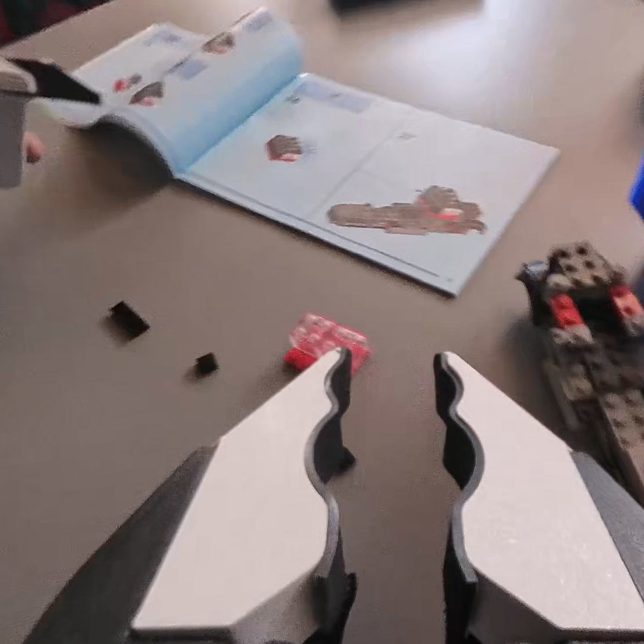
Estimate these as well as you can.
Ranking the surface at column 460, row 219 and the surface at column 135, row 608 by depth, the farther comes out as the surface at column 460, row 219.
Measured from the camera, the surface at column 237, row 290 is 260 millimeters away.
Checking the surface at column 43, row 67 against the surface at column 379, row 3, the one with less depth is the surface at column 43, row 67.
